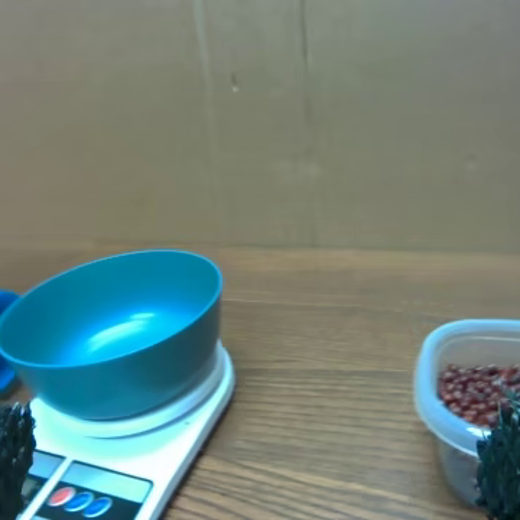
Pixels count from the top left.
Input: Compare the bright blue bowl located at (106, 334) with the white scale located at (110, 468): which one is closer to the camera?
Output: the white scale
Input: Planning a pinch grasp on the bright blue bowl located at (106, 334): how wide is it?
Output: approx. 134 mm
